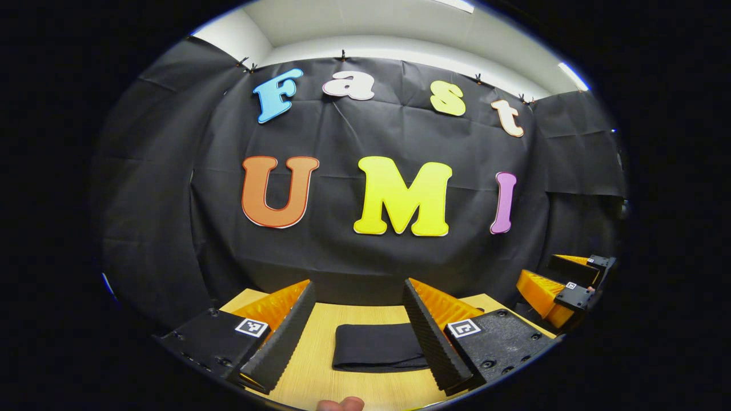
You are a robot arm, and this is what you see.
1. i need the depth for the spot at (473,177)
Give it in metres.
It's roughly 0.617m from the lens.
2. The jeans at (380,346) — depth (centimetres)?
That's 37.1cm.
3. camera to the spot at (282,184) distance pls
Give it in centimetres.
62.2cm or so.
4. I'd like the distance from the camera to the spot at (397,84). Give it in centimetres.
Looks like 62.6cm.
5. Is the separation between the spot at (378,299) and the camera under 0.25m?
No.
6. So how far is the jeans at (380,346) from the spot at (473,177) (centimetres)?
That's roughly 73.2cm.
